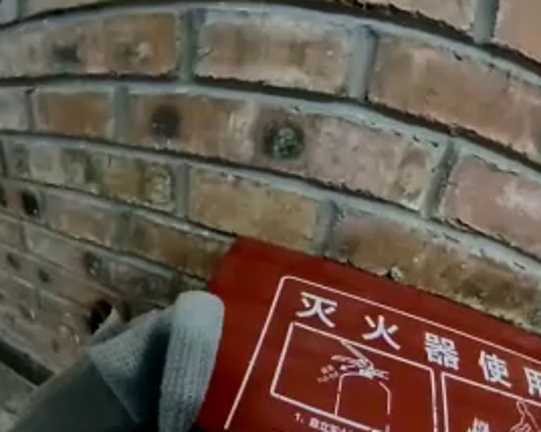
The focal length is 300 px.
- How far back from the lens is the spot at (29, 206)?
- Roughly 30.5 cm.
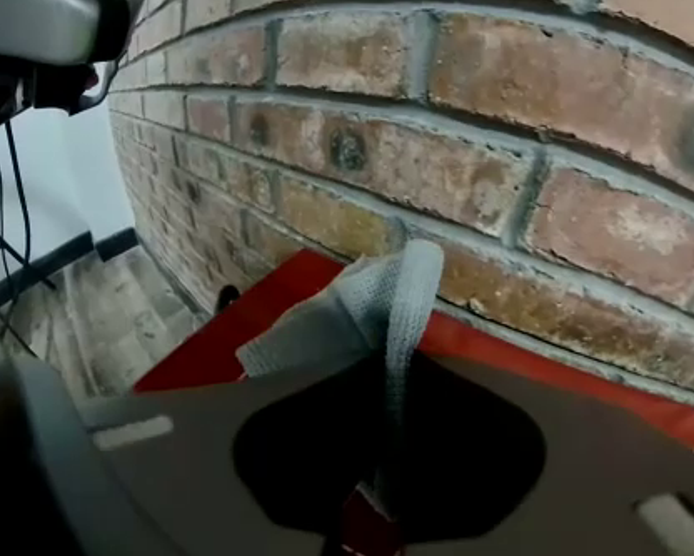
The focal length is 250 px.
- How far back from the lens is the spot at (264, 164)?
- Roughly 20.8 cm.
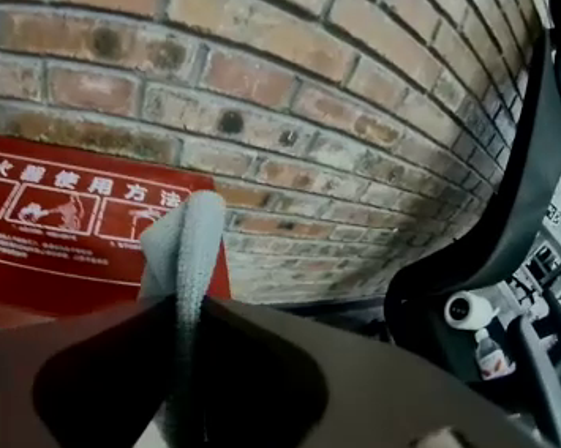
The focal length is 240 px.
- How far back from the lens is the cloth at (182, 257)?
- Roughly 9.8 cm.
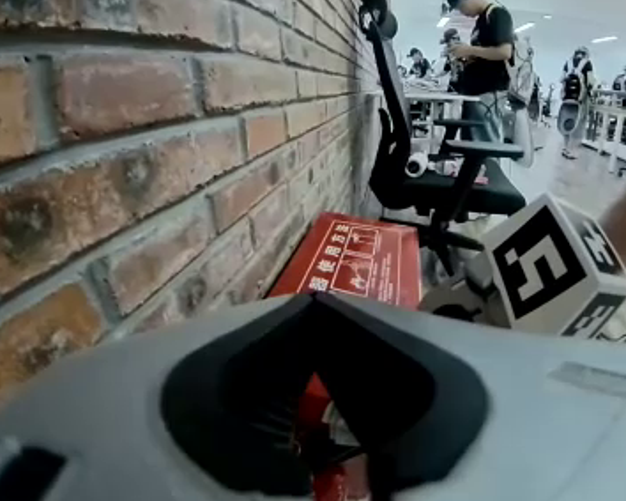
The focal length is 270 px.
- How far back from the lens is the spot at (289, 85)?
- Roughly 34.8 cm.
